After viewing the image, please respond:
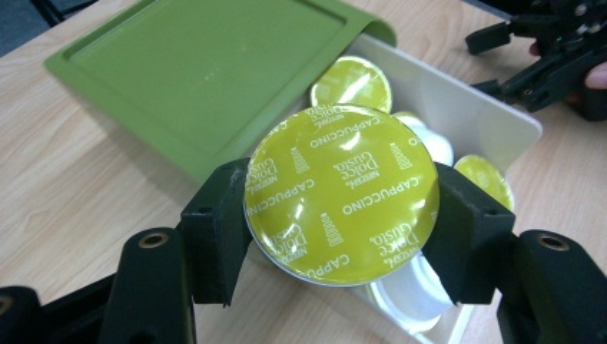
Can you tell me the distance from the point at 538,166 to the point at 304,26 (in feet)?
0.84

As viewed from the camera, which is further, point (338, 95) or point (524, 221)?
point (524, 221)

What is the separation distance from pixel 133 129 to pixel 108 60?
54mm

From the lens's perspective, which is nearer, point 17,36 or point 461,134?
point 461,134

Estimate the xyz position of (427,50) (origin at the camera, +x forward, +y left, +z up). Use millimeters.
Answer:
(354, -141, 139)

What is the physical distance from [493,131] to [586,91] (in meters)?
0.18

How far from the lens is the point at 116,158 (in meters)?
0.28

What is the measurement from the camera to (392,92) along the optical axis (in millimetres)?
210

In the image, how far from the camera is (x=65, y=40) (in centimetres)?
34.4

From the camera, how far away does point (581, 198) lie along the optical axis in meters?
0.28

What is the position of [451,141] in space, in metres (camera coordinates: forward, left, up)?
(0.210, -0.100, 0.021)

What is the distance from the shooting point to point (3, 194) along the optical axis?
260 millimetres

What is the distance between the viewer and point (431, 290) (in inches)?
6.10

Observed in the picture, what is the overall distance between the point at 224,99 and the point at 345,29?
3.20 inches

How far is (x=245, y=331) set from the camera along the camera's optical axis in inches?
8.65

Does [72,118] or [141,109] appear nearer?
[141,109]

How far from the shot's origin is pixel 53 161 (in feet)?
0.91
